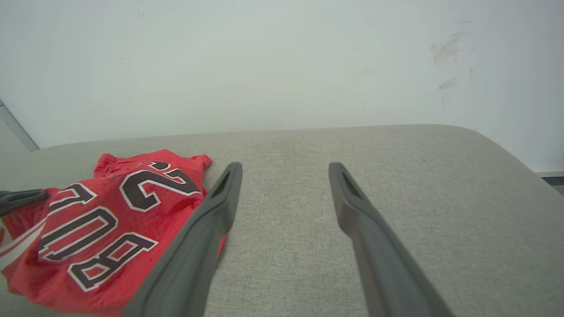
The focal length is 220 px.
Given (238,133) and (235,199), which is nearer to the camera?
(235,199)

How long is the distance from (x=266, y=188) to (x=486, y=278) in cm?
24.9

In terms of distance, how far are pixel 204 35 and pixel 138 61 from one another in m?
0.209

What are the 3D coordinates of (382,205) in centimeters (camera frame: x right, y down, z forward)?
(12.2, 5.7, 26.4)

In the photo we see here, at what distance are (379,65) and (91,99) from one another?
848 millimetres

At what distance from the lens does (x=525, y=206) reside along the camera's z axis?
0.247 metres

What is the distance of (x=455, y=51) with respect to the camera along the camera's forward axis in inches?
19.79

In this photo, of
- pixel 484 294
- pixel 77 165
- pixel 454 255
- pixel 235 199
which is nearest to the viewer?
pixel 235 199

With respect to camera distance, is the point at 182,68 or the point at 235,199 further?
the point at 182,68

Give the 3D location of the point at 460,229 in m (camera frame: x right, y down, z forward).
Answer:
(0.193, 0.077, 0.230)

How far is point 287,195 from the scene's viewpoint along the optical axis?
0.290 metres

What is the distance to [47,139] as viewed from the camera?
77.6 cm

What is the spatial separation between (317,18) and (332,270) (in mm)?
517

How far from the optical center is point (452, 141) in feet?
1.239

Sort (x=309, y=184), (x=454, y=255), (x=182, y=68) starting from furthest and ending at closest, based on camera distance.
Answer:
(x=182, y=68) → (x=309, y=184) → (x=454, y=255)

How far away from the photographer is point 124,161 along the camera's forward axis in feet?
1.254

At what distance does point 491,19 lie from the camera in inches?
18.04

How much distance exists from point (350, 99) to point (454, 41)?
0.876 ft

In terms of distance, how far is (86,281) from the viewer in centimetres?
17.4

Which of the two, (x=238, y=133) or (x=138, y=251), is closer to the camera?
(x=138, y=251)

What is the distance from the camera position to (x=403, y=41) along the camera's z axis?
0.504m

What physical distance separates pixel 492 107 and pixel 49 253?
88.3 cm

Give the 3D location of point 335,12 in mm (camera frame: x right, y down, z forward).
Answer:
(122, -332, 484)
